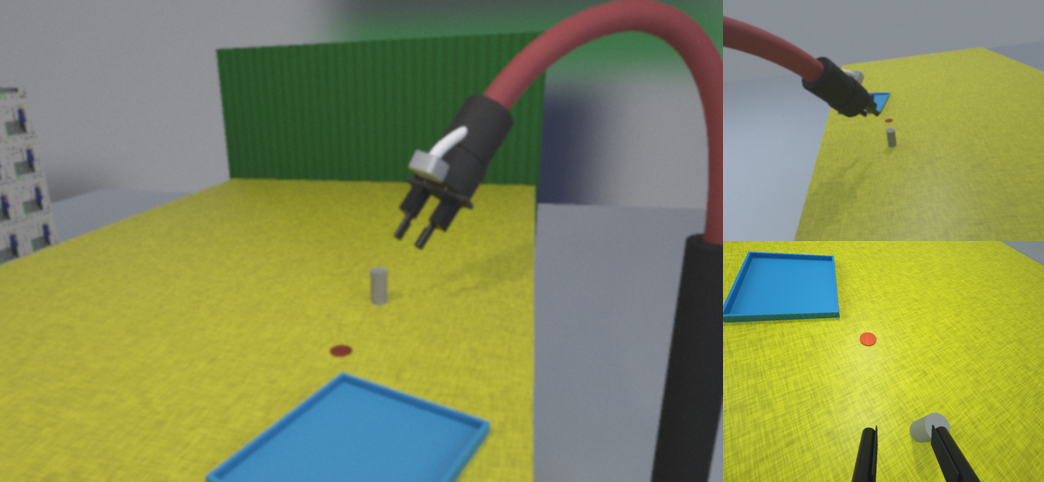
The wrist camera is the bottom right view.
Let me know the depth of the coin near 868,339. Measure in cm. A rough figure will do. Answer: Somewhere near 22cm.
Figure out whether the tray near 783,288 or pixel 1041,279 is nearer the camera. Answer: Looks like the tray near 783,288.
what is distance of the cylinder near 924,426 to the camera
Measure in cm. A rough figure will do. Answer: Estimated at 13cm.
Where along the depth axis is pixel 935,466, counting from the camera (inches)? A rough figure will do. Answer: Approximately 6in.
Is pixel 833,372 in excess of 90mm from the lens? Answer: yes
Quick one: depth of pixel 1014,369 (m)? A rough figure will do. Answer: About 0.23m from the camera.
